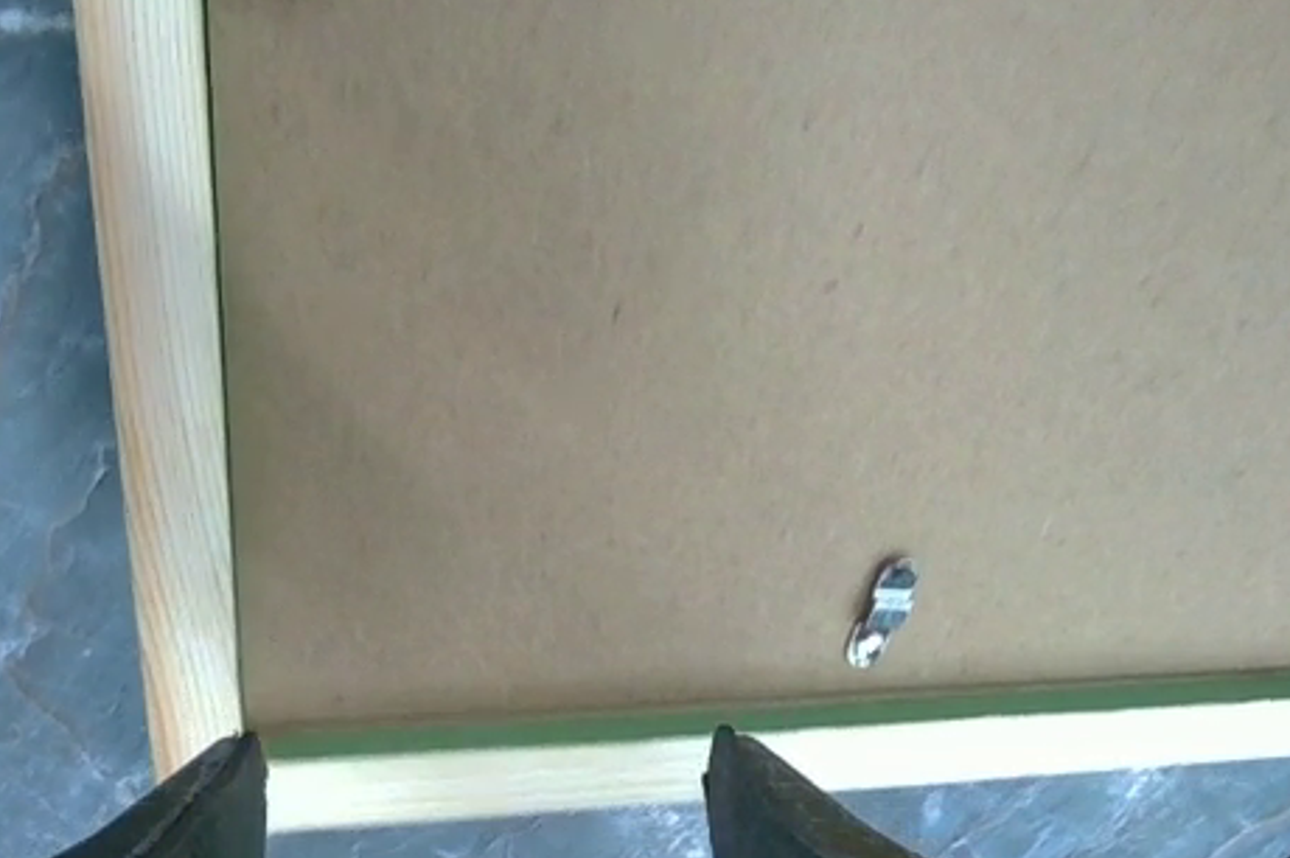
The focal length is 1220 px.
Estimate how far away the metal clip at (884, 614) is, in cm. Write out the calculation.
Real span ≈ 2.4 cm
Opposite edges: (860, 669), (909, 559)
Span in pixels = sqrt((909 - 860)^2 + (669 - 559)^2) = 120 px
Depth = focal length * real span / span in pixels = 1220 * 2.4 / 120 = 24.4 cm
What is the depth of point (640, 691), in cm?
23.4
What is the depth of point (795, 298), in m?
0.20
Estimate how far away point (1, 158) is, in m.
0.17
